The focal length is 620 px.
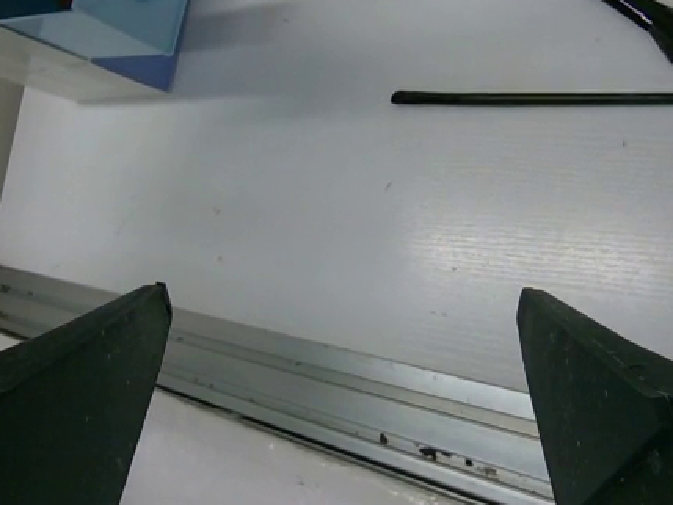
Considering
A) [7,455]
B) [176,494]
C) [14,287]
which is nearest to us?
[7,455]

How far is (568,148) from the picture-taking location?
1.077 ft

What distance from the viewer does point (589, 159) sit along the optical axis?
0.321 meters

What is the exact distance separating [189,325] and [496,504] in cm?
27.8

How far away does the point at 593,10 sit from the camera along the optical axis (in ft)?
1.077

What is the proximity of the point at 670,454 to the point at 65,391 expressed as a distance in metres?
0.091

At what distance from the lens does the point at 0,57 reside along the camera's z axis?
529mm

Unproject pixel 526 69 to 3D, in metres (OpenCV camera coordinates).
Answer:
(0.111, -0.106, 0.349)

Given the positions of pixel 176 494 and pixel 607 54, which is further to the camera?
pixel 176 494

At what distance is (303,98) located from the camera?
0.457 metres

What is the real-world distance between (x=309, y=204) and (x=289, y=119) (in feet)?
0.236

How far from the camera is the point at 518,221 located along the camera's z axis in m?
0.341

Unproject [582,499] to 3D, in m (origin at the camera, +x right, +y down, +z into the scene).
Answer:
(0.043, 0.043, 0.106)

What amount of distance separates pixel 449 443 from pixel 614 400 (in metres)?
0.285

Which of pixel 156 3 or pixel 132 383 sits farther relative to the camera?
pixel 156 3

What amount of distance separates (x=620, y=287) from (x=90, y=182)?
512 mm

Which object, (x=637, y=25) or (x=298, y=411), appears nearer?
(x=637, y=25)

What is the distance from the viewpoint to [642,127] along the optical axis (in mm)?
306

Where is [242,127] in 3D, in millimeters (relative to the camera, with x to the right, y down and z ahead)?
(-75, -100, 495)

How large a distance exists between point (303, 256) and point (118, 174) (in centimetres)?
25.6

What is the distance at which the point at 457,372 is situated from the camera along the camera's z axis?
354 millimetres

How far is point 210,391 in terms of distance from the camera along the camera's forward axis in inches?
19.17

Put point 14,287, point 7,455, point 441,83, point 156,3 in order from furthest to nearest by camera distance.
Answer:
1. point 14,287
2. point 156,3
3. point 441,83
4. point 7,455
